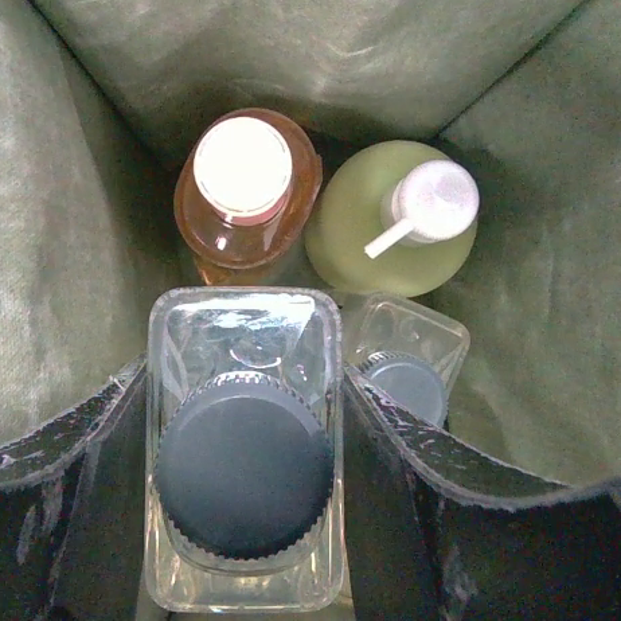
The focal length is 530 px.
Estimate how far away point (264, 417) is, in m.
0.105
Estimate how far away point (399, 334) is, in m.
0.208
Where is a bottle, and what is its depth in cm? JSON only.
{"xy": [247, 187], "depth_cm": 16.3}
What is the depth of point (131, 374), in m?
0.124
